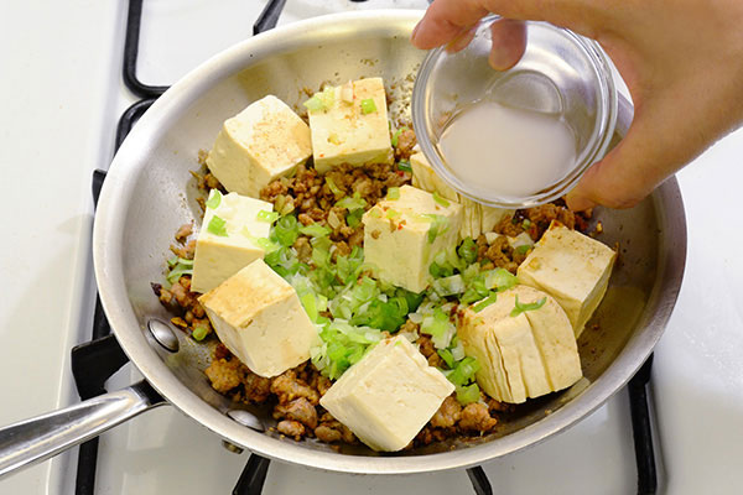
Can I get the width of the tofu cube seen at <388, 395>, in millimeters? Something like 45 mm.
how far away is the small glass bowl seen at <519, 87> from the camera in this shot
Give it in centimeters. About 48.2 cm from the camera.
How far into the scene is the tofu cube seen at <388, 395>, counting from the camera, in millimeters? Somewhere near 427 mm.
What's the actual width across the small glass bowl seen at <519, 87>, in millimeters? Approximately 93 mm.
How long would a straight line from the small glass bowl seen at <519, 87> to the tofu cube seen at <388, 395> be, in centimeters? I get 15.6 cm.
